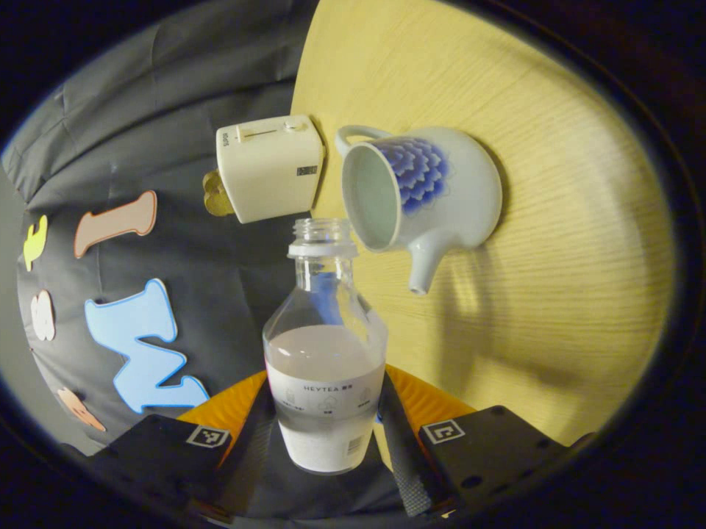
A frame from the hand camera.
Prompt: depth of the bottle
[cm]
Response: Estimated at 9.0 cm.

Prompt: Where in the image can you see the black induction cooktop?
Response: The camera can't see the black induction cooktop from here.

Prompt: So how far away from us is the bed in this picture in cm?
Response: This photo doesn't show any bed.

